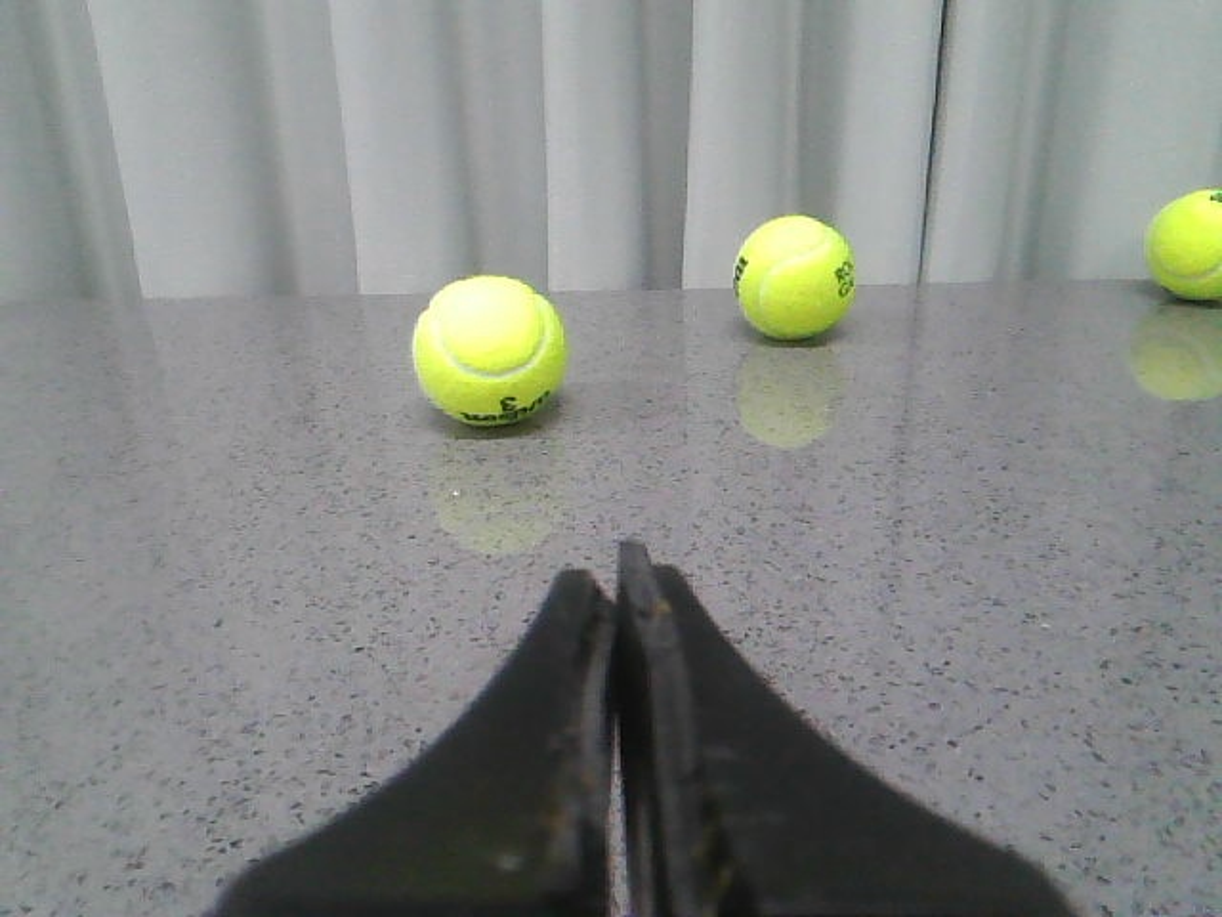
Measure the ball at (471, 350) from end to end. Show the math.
Real size ≈ 6.8 cm
Edge pixels: (413, 350), (566, 350)
Size in pixels = 566 - 413 = 153 px
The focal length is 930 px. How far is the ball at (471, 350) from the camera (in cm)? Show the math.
Distance from the camera = focal length * real size / size in pixels = 930 * 6.8 / 153 = 41.3 cm
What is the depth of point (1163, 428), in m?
0.399
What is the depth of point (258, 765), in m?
0.235
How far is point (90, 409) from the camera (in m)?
0.500
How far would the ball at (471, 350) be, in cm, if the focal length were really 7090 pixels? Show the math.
Distance from the camera = focal length * real size / size in pixels = 7090 * 6.8 / 153 = 315.1 cm
